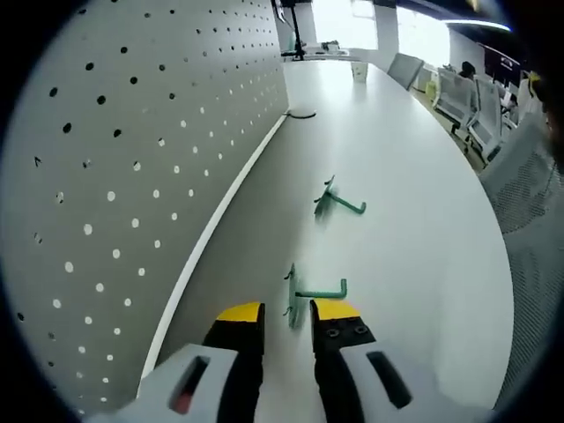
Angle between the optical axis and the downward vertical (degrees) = 41
